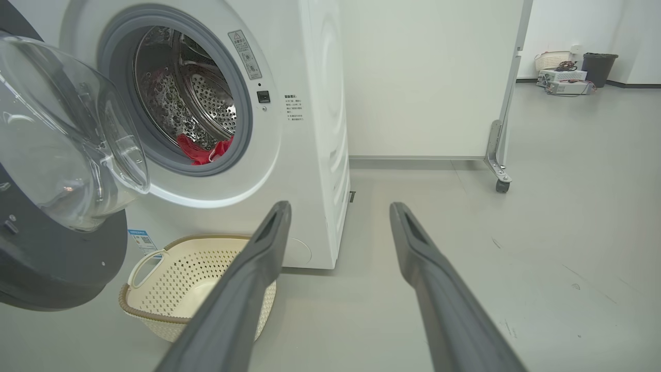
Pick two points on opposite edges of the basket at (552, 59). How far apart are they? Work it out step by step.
True size ≈ 32.1 cm
Opposite edges: (535, 62), (570, 57)
Apparent size = √((570 − 535)² + (62 − 57)²) = 35 px
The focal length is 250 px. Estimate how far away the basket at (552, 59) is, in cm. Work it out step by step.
Depth = focal length × true size ÷ apparent size = 250 × 32.1 ÷ 35 = 229.3 cm
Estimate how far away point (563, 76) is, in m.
2.122
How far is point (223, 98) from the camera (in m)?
0.740
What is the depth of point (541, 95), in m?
2.194
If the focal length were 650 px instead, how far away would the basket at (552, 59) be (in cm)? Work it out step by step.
Depth = focal length × true size ÷ apparent size = 650 × 32.1 ÷ 35 = 596.1 cm
